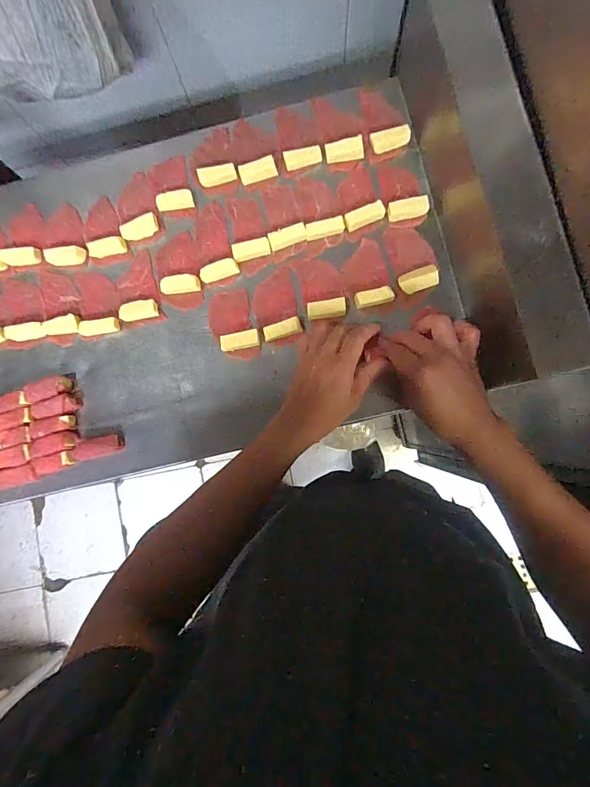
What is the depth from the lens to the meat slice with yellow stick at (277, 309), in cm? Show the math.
Opposite edges: (273, 271), (287, 339)
Actual size parallel to the image plane: about 8.7 cm
Size in the image = sqrt((287 - 273)^2 + (339 - 271)^2) = 69 px
Focal length: about 400 px
Distance = focal length * actual size / size in the image = 400 * 8.7 / 69 = 50.4 cm
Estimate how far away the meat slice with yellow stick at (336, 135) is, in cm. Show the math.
Opposite edges: (328, 98), (339, 164)
Actual size parallel to the image plane: about 8.6 cm
Size in the image = sqrt((339 - 328)^2 + (164 - 98)^2) = 67 px
Distance = focal length * actual size / size in the image = 400 * 8.6 / 67 = 51.3 cm
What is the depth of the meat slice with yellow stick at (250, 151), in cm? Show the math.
Opposite edges: (246, 120), (257, 183)
Actual size parallel to the image plane: about 8.3 cm
Size in the image = sqrt((257 - 246)^2 + (183 - 120)^2) = 64 px
Distance = focal length * actual size / size in the image = 400 * 8.3 / 64 = 51.9 cm
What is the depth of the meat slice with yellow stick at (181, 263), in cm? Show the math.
Opposite edges: (179, 233), (184, 308)
Actual size parallel to the image plane: about 9.7 cm
Size in the image = sqrt((184 - 179)^2 + (308 - 233)^2) = 75 px
Distance = focal length * actual size / size in the image = 400 * 9.7 / 75 = 51.7 cm
